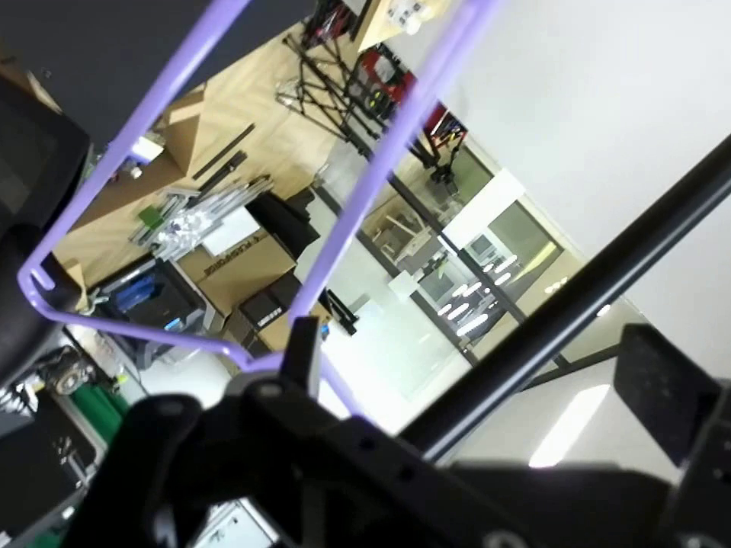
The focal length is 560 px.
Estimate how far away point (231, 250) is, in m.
4.07
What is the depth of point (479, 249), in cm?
452.6
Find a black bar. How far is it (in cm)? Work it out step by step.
Pixel: (601, 278)
Edges: (624, 229), (655, 263)
Size in the image = √((655 - 624)² + (263 - 229)²) = 46 px
Real size ≈ 2.2 cm
Depth = focal length · real size / size in the image = 560 · 2.2 / 46 = 26.8 cm
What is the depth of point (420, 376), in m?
4.75
